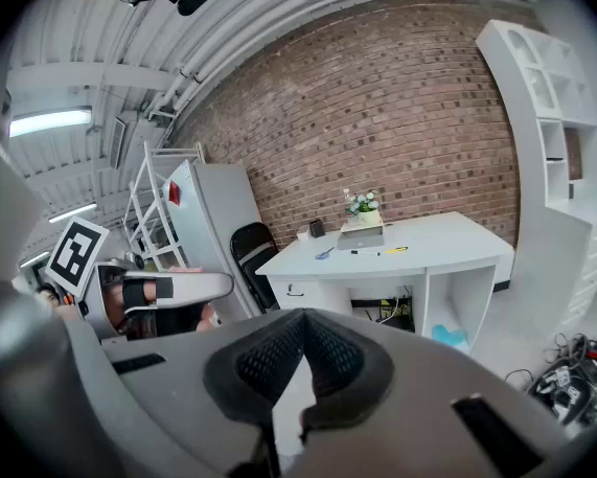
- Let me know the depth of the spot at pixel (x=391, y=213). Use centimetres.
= 99.4
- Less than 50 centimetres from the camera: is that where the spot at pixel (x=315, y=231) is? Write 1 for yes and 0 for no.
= 0
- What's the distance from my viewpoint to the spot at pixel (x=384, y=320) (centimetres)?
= 102.4
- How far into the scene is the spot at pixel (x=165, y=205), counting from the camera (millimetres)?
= 1212
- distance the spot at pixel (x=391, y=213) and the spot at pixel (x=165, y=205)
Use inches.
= 75.0
